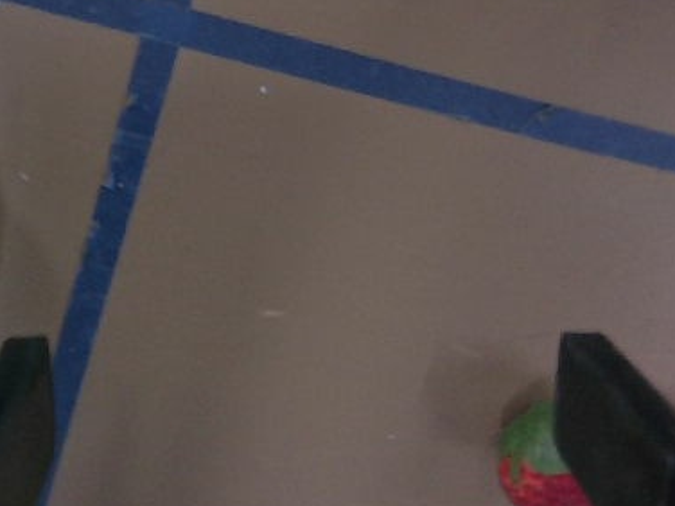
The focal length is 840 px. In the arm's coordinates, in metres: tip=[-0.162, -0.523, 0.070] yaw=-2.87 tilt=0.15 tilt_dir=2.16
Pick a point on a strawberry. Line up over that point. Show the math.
Strawberry: pixel (539, 483)
Going straight down, the gripper lands at: (276, 209)
Offset right in the image ≈ 0.070 m
Offset up in the image ≈ -0.074 m
Image right, in the arm's axes = (cos(yaw), sin(yaw)) = (cos(-2.87), sin(-2.87)) = (-0.963, -0.268)
Image up, in the arm's axes = (-sin(yaw), cos(yaw)) = (0.268, -0.963)
Move = offset right × image right + offset up × image up = 0.070 × (-0.963, -0.268) + (-0.074) × (0.268, -0.963) = (-0.087, 0.053) m
Target = tip + move = (-0.162, -0.523) + (-0.087, 0.053) = (-0.249, -0.470) m
Distance to move = √((-0.087)² + 0.053²) = 0.102 m
Lined up before moving (within 0.02 m)? 0.102 ≥ 0.02, so no
